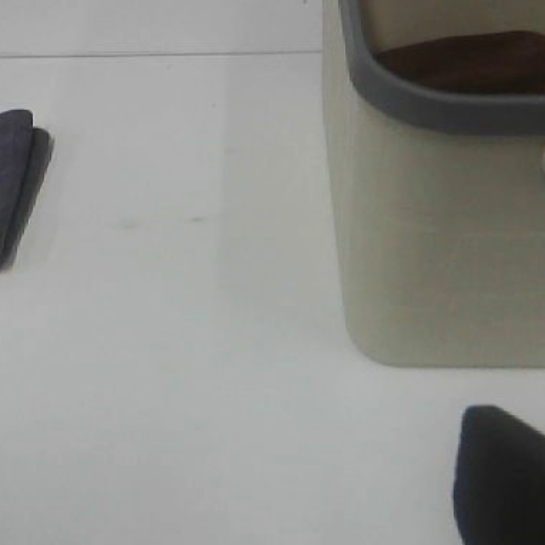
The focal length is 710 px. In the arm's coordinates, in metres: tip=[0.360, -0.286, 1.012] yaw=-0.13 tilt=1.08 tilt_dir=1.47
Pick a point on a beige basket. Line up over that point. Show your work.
Beige basket: pixel (464, 236)
Spot straight below the gripper: below the picture
Error right in the picture ~ 0.122 m
Error up in the picture ~ 0.184 m
Picture right, in the arm's axes = (cos(yaw), sin(yaw)) = (cos(-0.13), sin(-0.13)) = (0.992, -0.130)
Picture up, in the arm's axes = (-sin(yaw), cos(yaw)) = (0.130, 0.992)
Move = error right * picture right + error up * picture up = 0.122 * (0.992, -0.130) + 0.184 * (0.130, 0.992) = (0.145, 0.167) m
Target = tip + move = (0.360, -0.286) + (0.145, 0.167) = (0.505, -0.119) m
Length of the move = sqrt(0.145**2 + 0.167**2) = 0.221 m
Lined up already (within 0.02 m)? 0.221 >= 0.02, so no
